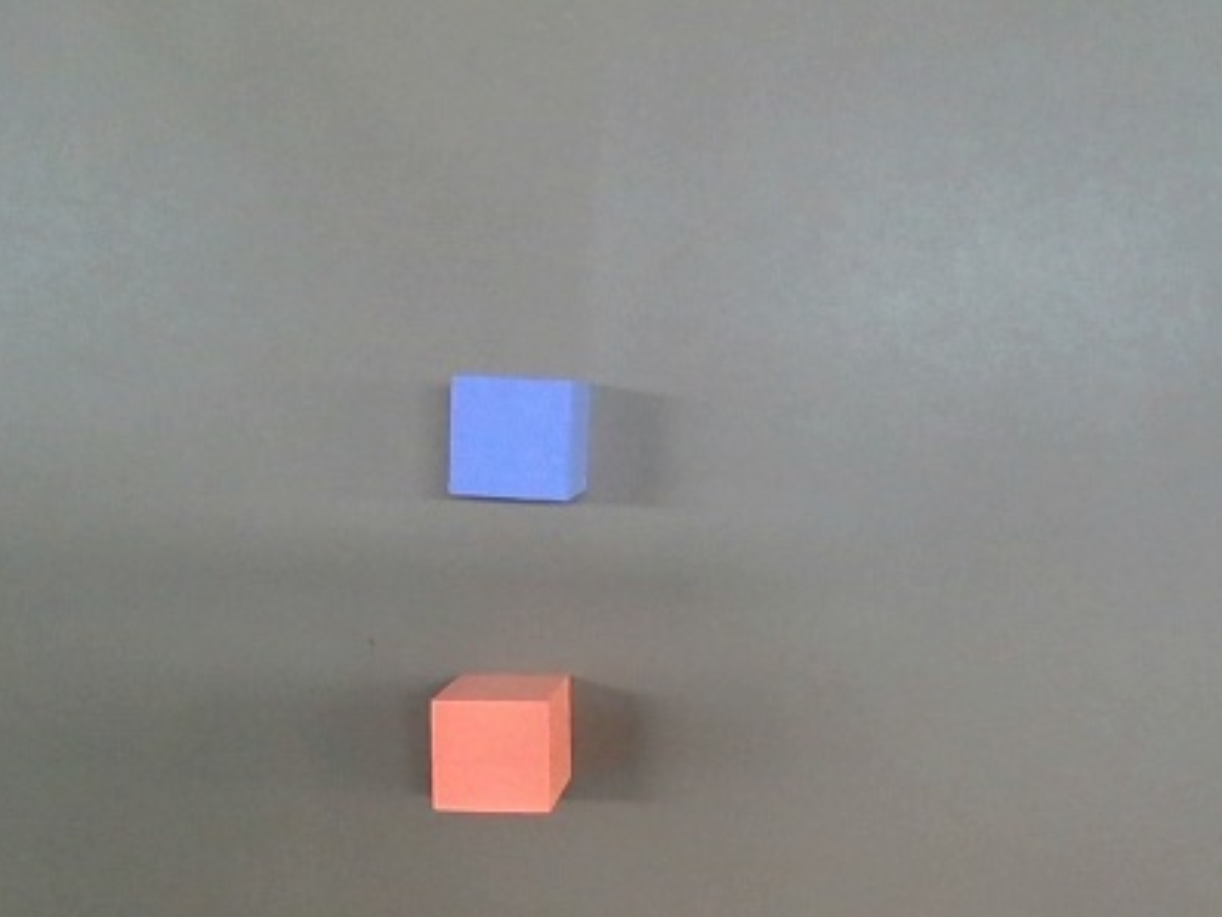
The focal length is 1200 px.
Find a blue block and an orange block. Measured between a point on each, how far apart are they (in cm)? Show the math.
Blue block: pixel (513, 424), depth ≈ 60.2 cm
Orange block: pixel (501, 727), depth ≈ 62.4 cm
Difference in the image plane ≈ 15.6 cm
Depth difference = 62.4 - 60.2 = 2.2 cm
Distance = √(difference in the image plane² + depth difference²) = √(15.6² + 2.2²) = 15.8 cm
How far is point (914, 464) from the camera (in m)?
0.659
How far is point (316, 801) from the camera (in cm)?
69.4
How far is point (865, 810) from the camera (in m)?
0.687
